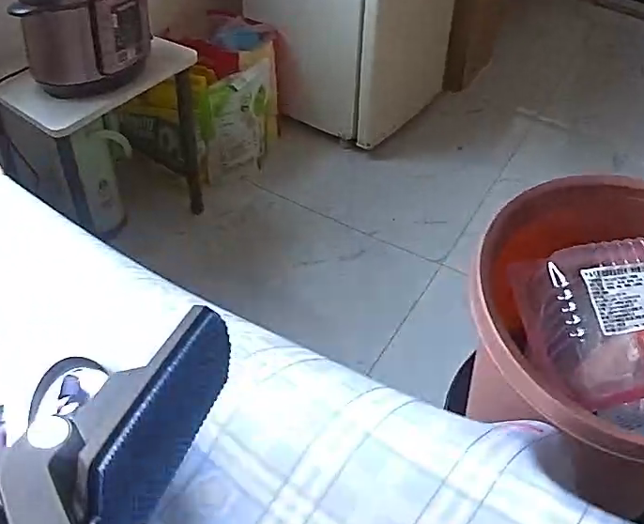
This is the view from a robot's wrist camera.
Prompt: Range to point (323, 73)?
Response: That's 1.5 m.

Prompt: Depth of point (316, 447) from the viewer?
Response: I'd say 0.2 m.

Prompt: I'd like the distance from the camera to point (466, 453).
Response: Roughly 0.2 m from the viewpoint.

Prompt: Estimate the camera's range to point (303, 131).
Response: The depth is 1.7 m.

